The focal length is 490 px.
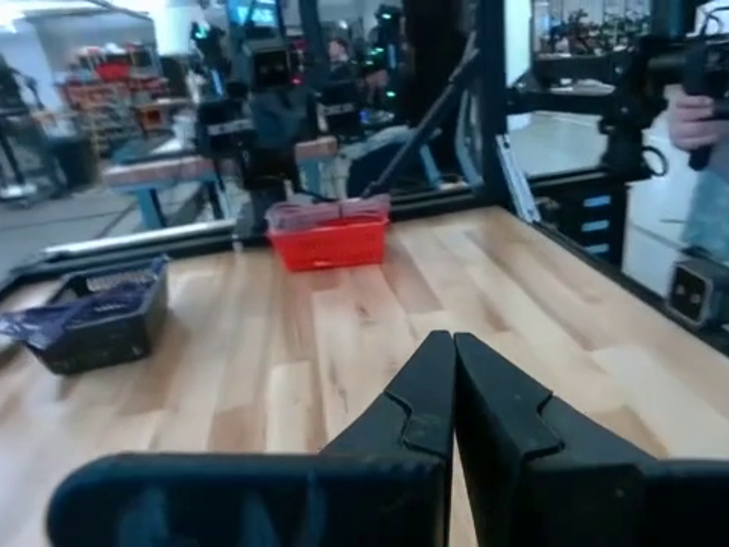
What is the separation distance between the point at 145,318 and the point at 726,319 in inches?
20.16

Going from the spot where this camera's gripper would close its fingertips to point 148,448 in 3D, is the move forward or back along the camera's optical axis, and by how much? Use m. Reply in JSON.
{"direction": "forward", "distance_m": 0.267}

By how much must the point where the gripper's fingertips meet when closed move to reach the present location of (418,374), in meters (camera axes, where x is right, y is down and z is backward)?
(-0.010, -0.003, 0.025)

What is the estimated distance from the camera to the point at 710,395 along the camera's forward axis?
1.075 ft

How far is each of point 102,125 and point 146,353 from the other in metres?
4.83

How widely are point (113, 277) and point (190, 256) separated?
0.594 feet

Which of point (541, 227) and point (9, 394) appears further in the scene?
point (541, 227)

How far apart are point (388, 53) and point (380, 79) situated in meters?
0.10

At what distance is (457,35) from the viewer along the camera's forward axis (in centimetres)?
195.0

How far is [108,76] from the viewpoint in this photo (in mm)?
4505

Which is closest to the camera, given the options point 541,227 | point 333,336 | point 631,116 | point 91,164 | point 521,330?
point 521,330

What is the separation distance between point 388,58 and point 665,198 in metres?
2.08

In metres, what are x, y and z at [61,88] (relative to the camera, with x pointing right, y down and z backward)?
(-2.609, -1.597, -4.469)

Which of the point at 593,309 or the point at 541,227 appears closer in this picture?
the point at 593,309

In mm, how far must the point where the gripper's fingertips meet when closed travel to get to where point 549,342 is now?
347

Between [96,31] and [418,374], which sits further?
[96,31]

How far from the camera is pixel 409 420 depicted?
0.07m

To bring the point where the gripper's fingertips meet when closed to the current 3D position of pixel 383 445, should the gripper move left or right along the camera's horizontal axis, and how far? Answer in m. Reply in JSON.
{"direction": "left", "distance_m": 0.017}

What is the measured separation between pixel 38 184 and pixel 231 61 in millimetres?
4956

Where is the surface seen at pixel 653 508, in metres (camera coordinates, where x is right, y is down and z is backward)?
(0.021, 0.017, -0.034)

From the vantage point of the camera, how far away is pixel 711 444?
11.38 inches

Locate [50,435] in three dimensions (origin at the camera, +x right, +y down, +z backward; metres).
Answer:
(-0.249, 0.129, -0.409)

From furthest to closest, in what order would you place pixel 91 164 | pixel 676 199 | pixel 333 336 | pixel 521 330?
pixel 91 164
pixel 676 199
pixel 333 336
pixel 521 330

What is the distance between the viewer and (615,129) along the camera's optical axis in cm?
82.0

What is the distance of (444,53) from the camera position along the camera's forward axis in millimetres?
1961

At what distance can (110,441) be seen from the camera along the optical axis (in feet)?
1.28

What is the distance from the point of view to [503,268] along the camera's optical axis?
57.9cm
